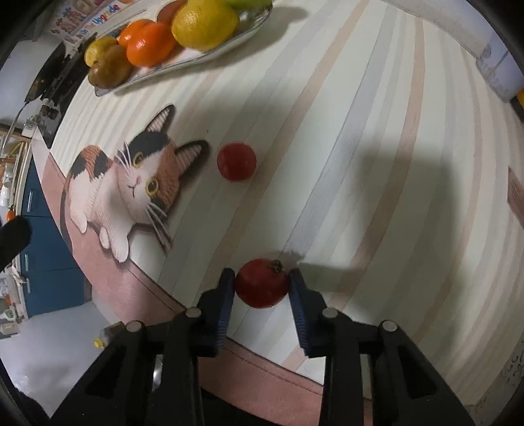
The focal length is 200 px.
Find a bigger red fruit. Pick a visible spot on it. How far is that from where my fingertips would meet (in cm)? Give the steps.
Where the fingertips would meet: at (262, 278), depth ~ 12.9 cm
Bigger red fruit: at (262, 280), depth ~ 10.9 cm
Forward = object depth - fingertip depth = 10.9 - 12.9 = -2.0 cm
Right of the fingertips ~ 0.0 cm
Down from the fingertips ~ -0.5 cm
Total distance = sqrt(forward**2 + right**2 + down**2) = sqrt((-2.0)**2 + 0.0**2 + (-0.5)**2) = 2.1 cm
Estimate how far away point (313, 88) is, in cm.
13.0
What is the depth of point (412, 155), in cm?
11.1
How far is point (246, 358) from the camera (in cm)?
13.1
